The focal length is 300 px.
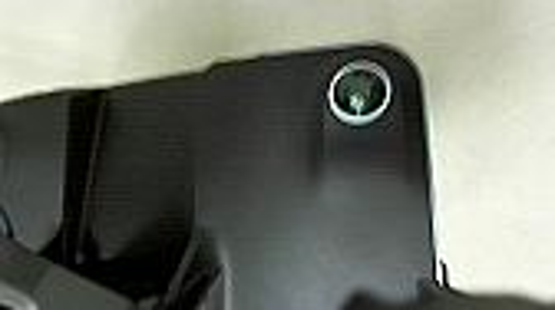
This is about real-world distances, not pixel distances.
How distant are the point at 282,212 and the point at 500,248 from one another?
40.5 cm

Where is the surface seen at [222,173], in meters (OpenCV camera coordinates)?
(-0.054, 0.019, 0.301)

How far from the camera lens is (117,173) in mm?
393

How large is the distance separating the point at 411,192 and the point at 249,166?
0.148 m

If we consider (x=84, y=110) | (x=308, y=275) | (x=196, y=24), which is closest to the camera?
(x=308, y=275)

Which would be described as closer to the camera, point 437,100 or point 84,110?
point 84,110

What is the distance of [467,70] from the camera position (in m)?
0.481

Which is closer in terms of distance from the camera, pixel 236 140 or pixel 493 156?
pixel 236 140

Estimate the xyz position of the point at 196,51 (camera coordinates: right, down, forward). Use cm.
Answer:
(-17.0, -22.0, 63.4)

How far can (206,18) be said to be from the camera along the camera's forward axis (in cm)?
62.6

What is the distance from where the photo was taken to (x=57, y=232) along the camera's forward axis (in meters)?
0.369

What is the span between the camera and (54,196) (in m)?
0.375

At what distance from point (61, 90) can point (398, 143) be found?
421 millimetres

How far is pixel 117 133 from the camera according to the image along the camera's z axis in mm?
405

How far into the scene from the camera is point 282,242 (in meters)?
0.278

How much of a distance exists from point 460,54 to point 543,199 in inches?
10.10

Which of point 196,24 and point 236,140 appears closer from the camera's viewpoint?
point 236,140

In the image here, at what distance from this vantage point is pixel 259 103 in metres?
0.296

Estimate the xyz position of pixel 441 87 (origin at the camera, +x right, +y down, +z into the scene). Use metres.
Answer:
(0.271, -0.111, 0.492)

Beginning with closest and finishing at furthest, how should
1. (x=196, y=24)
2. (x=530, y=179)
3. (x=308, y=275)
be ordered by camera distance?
(x=308, y=275) < (x=530, y=179) < (x=196, y=24)

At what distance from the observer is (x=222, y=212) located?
0.974 feet

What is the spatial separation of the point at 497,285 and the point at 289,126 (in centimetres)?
44.8

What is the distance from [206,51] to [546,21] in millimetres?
582
